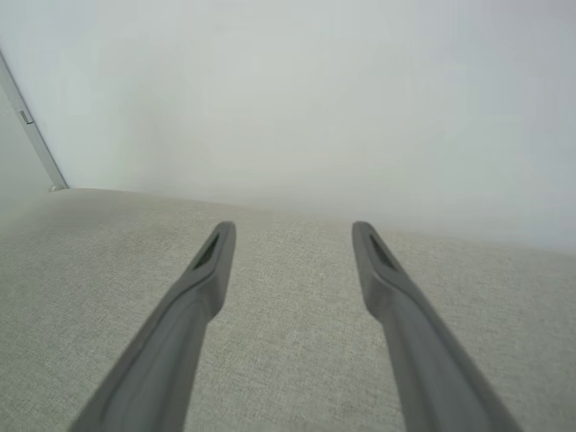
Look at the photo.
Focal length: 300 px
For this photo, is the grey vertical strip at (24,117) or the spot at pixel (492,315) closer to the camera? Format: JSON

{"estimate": "spot at pixel (492,315)"}

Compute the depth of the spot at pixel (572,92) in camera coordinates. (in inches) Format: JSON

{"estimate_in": 14.5}

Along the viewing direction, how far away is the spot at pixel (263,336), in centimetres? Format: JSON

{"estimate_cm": 24.7}

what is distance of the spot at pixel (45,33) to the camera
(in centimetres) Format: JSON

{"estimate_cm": 63.7}

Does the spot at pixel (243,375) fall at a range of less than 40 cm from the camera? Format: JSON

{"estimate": true}

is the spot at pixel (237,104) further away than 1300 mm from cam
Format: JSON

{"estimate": false}

